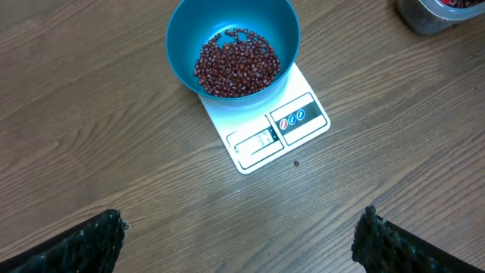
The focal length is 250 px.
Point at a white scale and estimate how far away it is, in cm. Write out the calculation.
Pixel: (267, 123)
Opposite edges: (220, 136), (311, 88)
Size in the image = √((311 - 220)² + (136 - 88)²) = 103 px
True size ≈ 15.1 cm
Distance from the camera = focal length × true size / size in the image = 250 × 15.1 / 103 = 36.7 cm
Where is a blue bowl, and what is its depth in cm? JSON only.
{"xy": [202, 17], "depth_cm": 35.2}
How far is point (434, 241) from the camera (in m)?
0.332
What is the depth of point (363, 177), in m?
0.356
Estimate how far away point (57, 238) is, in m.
0.069
